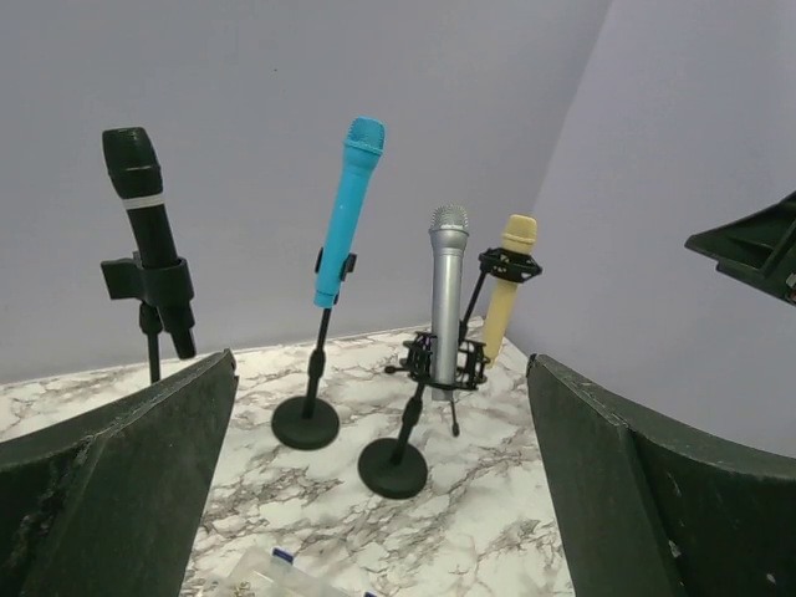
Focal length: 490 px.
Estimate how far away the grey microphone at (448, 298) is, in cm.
58.6
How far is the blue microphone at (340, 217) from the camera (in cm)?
60.0
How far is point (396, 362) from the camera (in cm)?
99.8
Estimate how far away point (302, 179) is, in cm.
80.5
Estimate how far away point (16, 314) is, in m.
0.692
